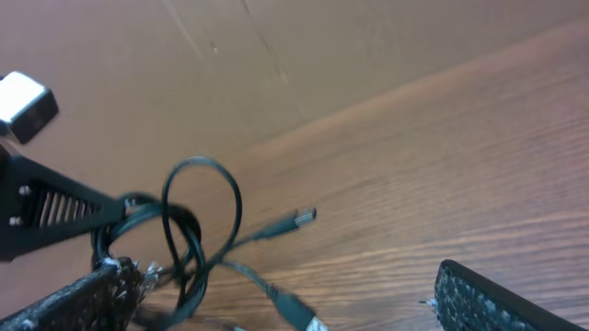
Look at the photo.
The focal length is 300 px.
**How far does pixel column 514, row 51 sit from pixel column 298, row 275? In inches, please.**
roughly 19.7 inches

**Please tell me the depth of pixel column 298, row 275 as seen from the camera. In inches, please.**
roughly 13.2 inches

**For this image, is pixel column 584, row 144 less than 5.5 inches away from the camera? Yes or no?**
no

**Depth reading at pixel column 548, row 285? In inches, please.**
roughly 8.6 inches

**What distance is pixel column 386, row 146 from the camera at? In inches, please.**
roughly 17.7 inches

**What distance is there between pixel column 584, row 144 and pixel column 386, row 146? In inches, please.**
roughly 8.4 inches

**For this image, determine the depth of pixel column 338, row 118. In inches, please.**
roughly 23.7 inches

